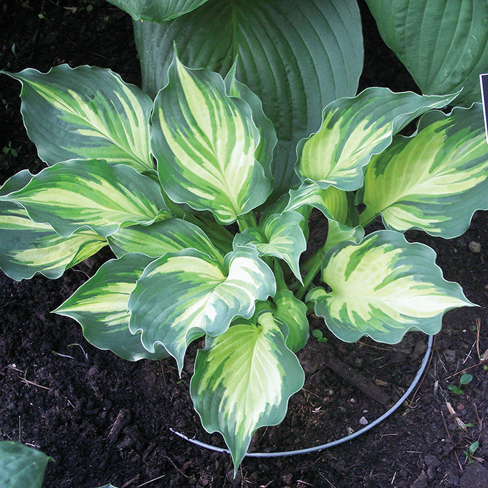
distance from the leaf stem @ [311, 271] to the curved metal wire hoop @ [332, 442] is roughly 17 centimeters
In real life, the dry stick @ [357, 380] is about 8 centimeters long.
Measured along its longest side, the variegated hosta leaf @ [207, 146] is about 16 centimeters.
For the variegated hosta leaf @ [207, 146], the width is 10 centimeters.
